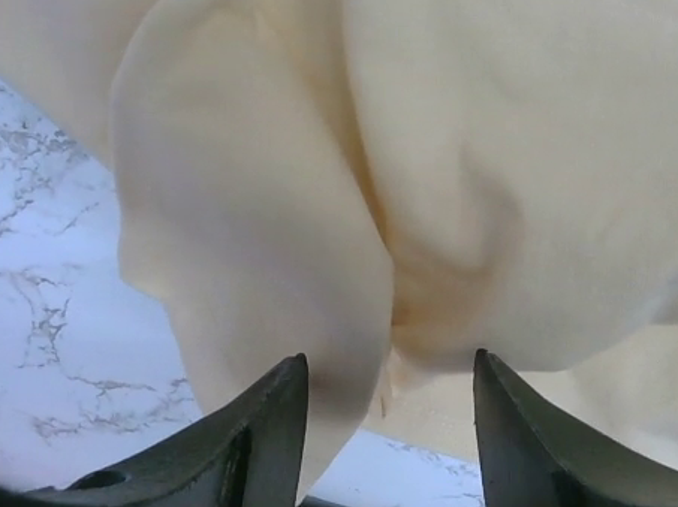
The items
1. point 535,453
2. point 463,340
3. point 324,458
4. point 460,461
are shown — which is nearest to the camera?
point 535,453

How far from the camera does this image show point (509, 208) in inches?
5.82

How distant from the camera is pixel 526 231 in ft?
0.480

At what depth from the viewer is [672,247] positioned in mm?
141

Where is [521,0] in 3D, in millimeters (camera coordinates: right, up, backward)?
(42, 58, -136)

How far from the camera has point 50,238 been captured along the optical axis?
0.208 meters

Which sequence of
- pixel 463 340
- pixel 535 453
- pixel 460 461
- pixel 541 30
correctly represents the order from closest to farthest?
pixel 535 453 → pixel 541 30 → pixel 463 340 → pixel 460 461

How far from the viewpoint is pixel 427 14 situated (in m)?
0.140

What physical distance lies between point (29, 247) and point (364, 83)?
0.137 m

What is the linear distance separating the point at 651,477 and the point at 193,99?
0.131m

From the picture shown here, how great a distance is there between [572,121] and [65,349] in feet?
0.656

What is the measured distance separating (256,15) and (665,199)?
11.2cm

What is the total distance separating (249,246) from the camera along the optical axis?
0.550 ft

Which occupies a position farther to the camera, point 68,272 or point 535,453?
point 68,272

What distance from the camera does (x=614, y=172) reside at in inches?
5.66

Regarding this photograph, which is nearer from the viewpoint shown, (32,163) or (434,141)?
(434,141)

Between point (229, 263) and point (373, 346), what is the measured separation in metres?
0.048

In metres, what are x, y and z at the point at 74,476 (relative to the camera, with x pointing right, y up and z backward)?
(-0.123, -0.104, -0.278)

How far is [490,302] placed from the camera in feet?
0.504

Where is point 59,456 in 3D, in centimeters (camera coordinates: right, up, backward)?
(-12.7, -9.3, -27.3)

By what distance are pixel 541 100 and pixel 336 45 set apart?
0.173ft

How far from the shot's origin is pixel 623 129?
0.466 feet

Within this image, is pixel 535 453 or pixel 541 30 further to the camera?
pixel 541 30
